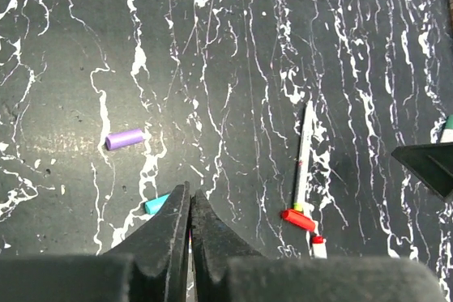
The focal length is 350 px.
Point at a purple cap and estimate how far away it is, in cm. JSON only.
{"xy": [125, 138], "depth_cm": 30.1}
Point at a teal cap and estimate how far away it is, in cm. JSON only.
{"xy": [451, 121], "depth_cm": 55.5}
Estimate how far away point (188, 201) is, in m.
0.13
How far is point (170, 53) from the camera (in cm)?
33.9
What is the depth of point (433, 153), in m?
0.36
